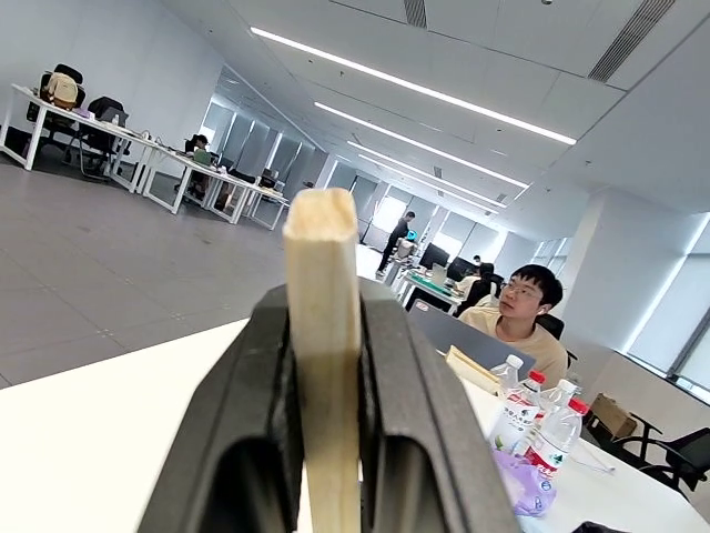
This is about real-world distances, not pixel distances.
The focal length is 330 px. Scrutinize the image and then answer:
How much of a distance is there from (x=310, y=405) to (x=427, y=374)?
0.03 metres

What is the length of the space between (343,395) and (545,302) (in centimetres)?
135.6

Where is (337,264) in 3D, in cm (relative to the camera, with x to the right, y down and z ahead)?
(-0.2, -0.3, 6.3)

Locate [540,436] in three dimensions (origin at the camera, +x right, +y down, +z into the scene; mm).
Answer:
(383, 317, 673)

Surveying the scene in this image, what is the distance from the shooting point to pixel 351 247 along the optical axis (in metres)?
0.06

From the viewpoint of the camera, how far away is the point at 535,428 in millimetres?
690

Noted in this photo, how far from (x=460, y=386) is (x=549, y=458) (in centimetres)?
77.6

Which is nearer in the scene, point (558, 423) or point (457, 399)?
point (457, 399)

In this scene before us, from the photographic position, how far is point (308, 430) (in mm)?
74

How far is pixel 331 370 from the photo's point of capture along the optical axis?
0.07 meters

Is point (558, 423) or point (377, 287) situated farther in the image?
point (558, 423)

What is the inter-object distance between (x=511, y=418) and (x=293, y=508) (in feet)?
2.42

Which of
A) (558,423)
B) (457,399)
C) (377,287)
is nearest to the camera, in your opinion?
(457,399)

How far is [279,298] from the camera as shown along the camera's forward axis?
8.0 cm

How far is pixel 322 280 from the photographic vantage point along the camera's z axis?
0.06 meters

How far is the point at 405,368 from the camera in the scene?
0.06 m

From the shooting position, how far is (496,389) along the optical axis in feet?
2.35

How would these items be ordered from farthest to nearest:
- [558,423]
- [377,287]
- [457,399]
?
[558,423] → [377,287] → [457,399]

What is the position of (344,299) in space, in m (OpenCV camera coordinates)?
(-0.001, 0.004, 0.065)

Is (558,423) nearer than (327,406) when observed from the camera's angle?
No

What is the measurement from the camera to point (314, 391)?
0.230 ft

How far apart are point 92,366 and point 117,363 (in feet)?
0.10
